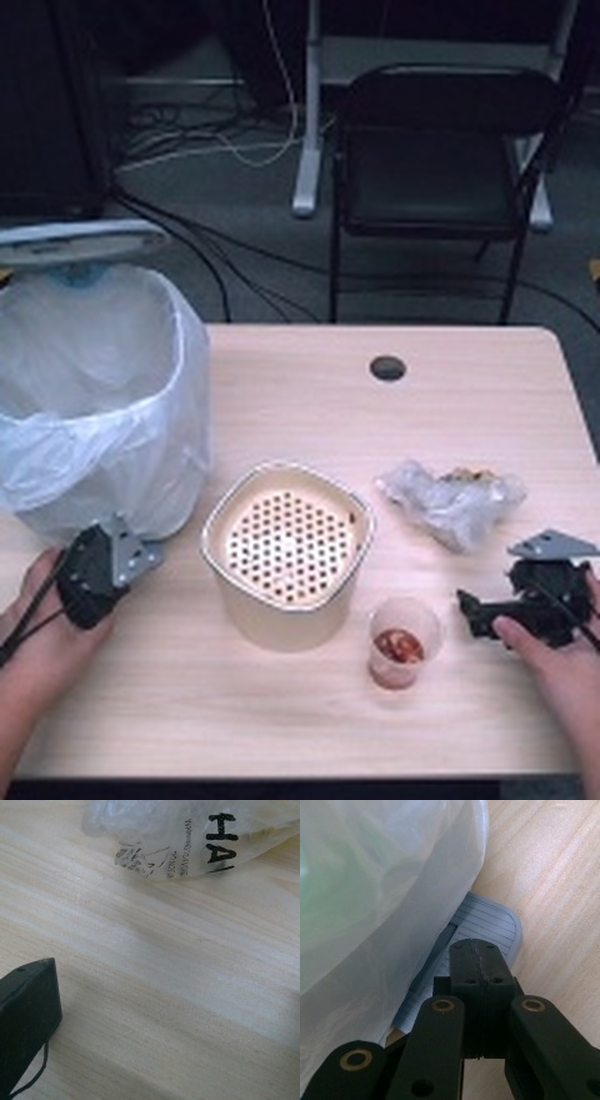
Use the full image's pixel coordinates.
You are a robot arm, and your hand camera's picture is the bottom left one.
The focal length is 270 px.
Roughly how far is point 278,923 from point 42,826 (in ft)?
0.422

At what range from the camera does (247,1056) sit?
0.089 metres

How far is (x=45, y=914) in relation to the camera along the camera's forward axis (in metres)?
0.121

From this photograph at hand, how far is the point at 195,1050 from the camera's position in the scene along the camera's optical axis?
0.091 metres

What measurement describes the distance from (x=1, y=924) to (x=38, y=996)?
0.062 meters

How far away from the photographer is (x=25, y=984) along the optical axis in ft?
0.222

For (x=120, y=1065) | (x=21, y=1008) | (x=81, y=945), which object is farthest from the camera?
(x=81, y=945)

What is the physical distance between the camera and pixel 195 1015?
0.096m

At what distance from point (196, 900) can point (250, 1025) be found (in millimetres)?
57

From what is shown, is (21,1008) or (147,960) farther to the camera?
(147,960)

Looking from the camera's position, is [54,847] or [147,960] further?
[54,847]

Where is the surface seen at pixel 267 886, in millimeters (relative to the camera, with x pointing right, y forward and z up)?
(54, 121, 29)

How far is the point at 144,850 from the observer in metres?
0.104

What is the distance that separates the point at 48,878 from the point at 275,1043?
0.389 ft

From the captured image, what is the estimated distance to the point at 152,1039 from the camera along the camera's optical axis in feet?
0.308

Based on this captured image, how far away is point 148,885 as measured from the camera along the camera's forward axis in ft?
0.409

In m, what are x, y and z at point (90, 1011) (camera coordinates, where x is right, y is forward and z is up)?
(-0.021, 0.100, -0.022)
